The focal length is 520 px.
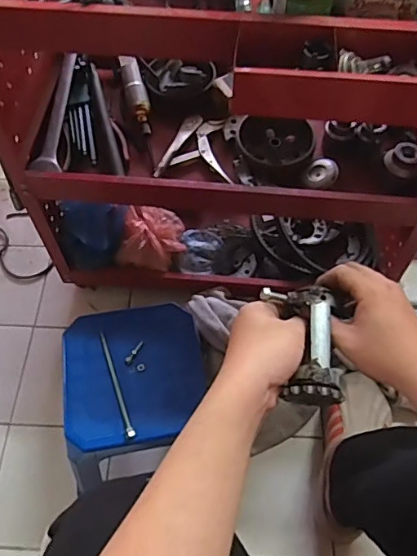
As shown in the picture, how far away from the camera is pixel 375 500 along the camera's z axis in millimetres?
705

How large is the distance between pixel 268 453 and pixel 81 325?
0.433m

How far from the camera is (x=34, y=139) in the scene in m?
0.844

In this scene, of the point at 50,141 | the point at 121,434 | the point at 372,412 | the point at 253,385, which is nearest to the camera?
the point at 253,385

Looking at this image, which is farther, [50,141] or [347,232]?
[347,232]

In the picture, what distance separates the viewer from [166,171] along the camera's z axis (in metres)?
0.858

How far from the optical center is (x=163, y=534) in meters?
0.384

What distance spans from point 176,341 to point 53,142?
401mm

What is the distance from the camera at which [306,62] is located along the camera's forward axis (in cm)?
52.8

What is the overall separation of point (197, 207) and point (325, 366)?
29.70 inches

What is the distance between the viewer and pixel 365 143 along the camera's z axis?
828 millimetres

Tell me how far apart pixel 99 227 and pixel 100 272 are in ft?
0.365

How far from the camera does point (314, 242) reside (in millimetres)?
1099

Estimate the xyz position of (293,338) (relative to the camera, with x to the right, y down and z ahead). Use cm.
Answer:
(7.8, 5.5, 48.8)

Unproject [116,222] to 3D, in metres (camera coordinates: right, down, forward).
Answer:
(-0.188, -0.113, 1.046)

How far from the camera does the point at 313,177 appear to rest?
2.741 ft

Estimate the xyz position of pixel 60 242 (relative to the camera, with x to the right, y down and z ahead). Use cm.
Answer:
(-29.8, -7.3, 104.0)

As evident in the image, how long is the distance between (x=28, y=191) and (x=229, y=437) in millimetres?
579

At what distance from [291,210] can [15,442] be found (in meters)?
0.722

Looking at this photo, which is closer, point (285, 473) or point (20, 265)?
point (285, 473)

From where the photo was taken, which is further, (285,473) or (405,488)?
(285,473)

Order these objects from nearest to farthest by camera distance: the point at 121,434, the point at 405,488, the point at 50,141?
the point at 405,488 → the point at 121,434 → the point at 50,141

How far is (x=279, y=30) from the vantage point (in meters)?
0.527
